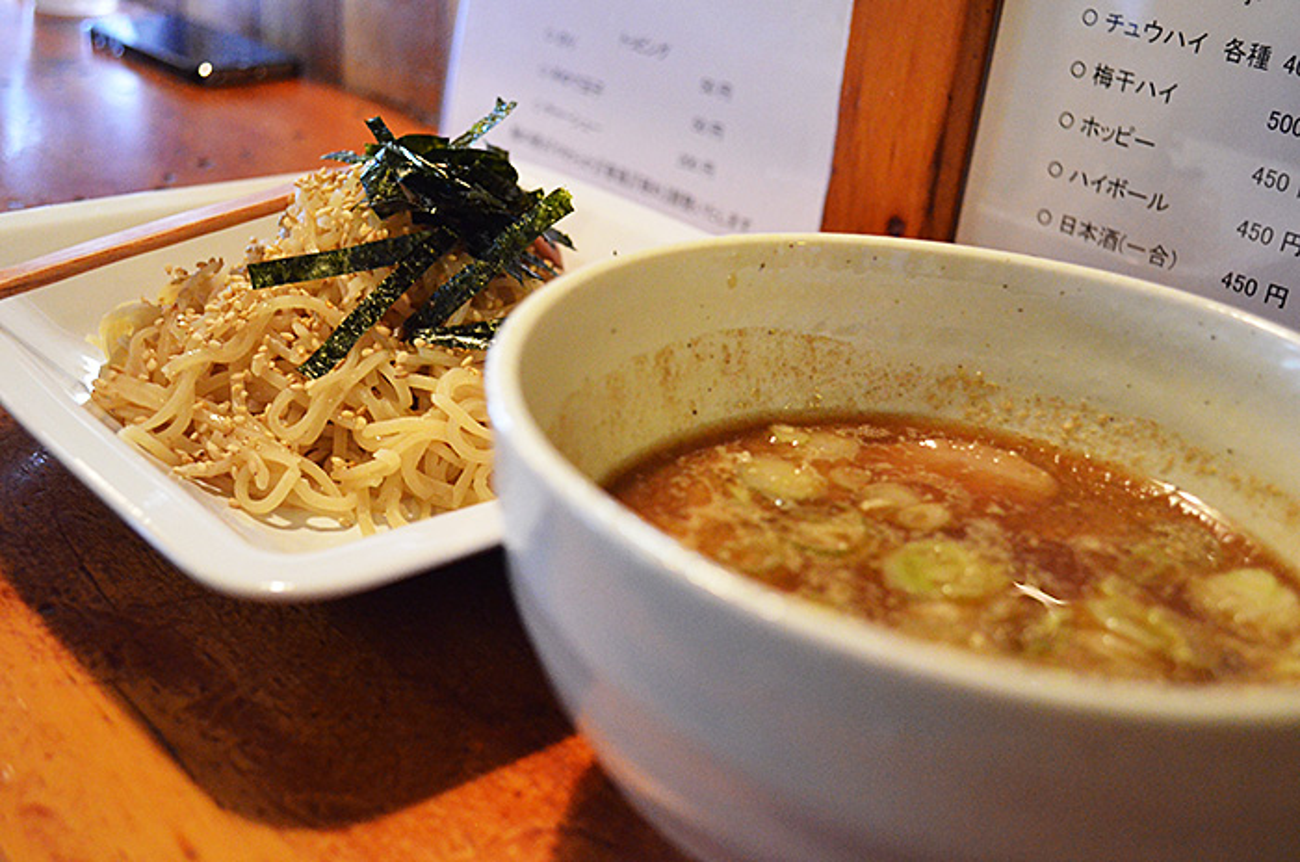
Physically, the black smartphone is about 12cm in length.
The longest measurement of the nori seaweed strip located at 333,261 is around 6cm.
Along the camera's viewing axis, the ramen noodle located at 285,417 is 53cm out.
